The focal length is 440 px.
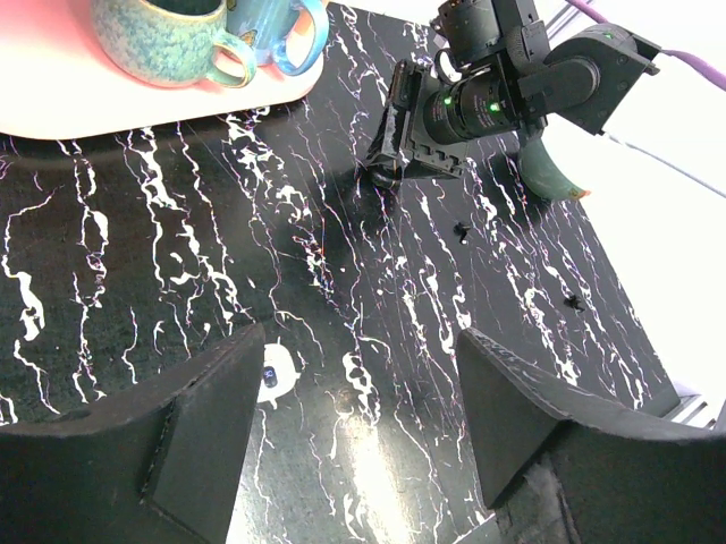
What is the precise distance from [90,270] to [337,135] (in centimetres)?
32.0

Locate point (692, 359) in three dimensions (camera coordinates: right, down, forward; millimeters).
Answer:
(567, 145, 756)

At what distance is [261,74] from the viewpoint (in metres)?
0.479

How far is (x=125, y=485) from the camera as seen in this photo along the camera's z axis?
0.063m

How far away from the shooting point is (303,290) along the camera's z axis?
43.9 centimetres

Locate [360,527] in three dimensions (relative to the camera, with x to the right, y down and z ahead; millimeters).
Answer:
(-4, 218, 380)

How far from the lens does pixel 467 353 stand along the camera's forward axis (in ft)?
0.440

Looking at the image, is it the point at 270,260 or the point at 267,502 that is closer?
the point at 267,502

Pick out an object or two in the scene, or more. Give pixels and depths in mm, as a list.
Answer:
- pink shelf (68,103): 361 mm

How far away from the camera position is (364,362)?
0.444m

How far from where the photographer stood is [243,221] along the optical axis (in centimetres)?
43.4

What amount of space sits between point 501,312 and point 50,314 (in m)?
0.484

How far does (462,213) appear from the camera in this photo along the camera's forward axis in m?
0.613

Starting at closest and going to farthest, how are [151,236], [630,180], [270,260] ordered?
1. [151,236]
2. [270,260]
3. [630,180]

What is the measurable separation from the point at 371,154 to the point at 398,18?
35.2cm

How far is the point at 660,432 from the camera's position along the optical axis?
0.199ft

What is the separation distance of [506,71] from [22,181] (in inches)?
15.76

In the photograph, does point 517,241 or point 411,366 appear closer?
point 411,366
